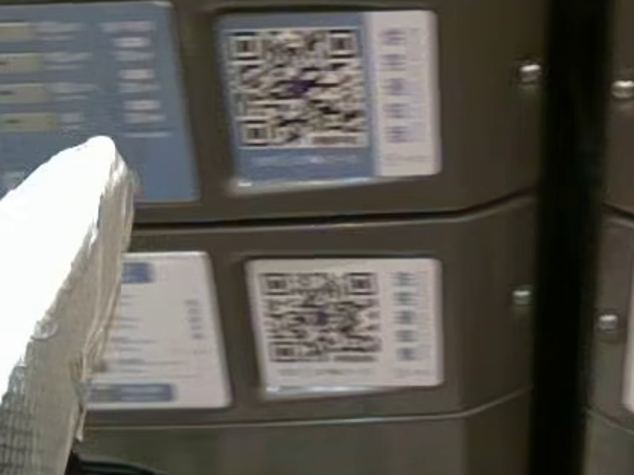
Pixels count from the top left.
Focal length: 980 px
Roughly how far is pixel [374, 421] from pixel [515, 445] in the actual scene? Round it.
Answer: Approx. 10 centimeters.
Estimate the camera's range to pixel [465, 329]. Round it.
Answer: Approx. 54 centimeters.
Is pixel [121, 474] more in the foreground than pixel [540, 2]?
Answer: No.
